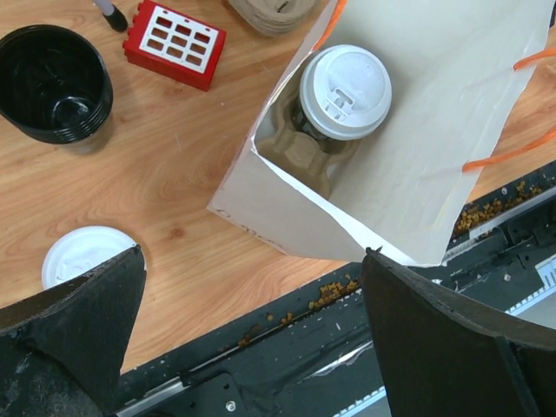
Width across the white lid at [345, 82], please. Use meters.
0.088 m.
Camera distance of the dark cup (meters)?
0.343 m.
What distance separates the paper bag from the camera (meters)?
0.307 m.
